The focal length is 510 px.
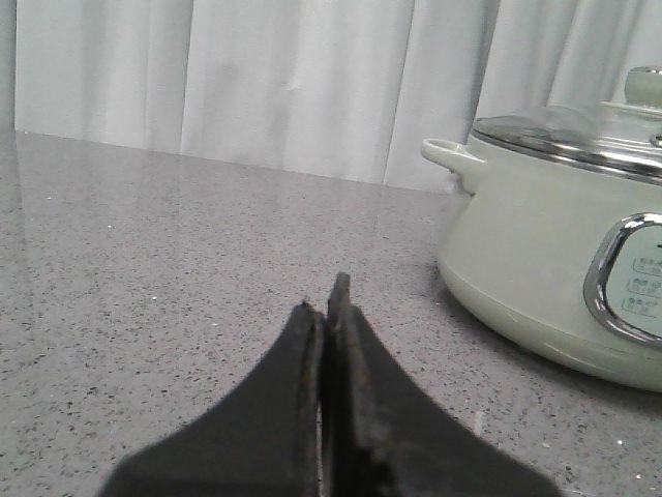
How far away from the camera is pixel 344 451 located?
78mm

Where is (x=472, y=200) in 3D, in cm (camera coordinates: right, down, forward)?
(9.7, -1.7, 35.1)

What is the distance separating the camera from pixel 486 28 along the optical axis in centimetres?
71.7

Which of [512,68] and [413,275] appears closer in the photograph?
[413,275]

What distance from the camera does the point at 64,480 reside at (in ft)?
0.647

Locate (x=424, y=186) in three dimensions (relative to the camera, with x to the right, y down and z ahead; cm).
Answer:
(14.4, -6.0, 78.8)

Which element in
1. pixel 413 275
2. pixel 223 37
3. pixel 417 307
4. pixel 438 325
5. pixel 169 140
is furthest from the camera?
pixel 169 140

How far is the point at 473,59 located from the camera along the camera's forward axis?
0.728m

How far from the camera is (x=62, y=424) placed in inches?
8.87

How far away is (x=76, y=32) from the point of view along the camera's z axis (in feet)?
2.356

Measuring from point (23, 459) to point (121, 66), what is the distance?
64.6cm

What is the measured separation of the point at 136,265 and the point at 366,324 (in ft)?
1.040

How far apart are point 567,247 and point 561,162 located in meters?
0.050

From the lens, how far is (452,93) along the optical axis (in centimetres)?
74.1

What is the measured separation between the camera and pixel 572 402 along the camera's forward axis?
297mm

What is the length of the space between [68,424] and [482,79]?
68.1 cm

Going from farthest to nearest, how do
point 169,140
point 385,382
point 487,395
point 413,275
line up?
1. point 169,140
2. point 413,275
3. point 487,395
4. point 385,382

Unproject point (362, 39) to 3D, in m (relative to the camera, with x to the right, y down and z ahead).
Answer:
(0.043, -0.263, 0.722)

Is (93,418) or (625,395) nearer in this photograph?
(93,418)

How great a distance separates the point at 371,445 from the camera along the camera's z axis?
6.5cm

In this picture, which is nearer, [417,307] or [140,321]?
[140,321]

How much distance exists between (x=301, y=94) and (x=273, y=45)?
78 mm

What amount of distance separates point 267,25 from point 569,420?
2.044 feet
